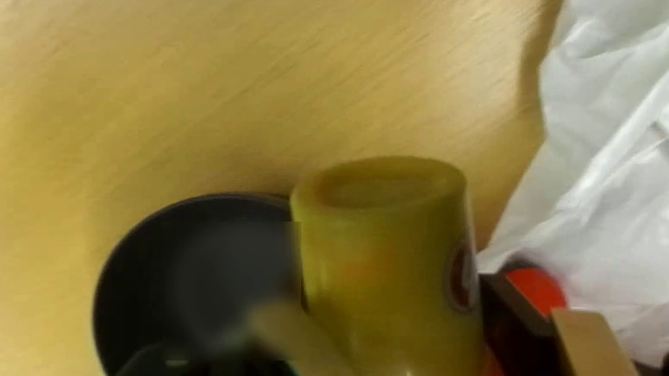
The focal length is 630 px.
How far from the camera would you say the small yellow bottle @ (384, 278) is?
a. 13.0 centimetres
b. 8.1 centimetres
a
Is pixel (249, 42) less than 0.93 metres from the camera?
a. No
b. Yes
b
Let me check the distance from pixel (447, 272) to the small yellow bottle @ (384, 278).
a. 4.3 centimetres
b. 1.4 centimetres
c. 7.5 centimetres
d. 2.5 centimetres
b
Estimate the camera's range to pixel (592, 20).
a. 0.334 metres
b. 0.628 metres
a
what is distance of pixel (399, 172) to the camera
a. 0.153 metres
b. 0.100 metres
a
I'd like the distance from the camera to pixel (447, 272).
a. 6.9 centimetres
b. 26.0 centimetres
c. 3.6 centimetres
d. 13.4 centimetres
d
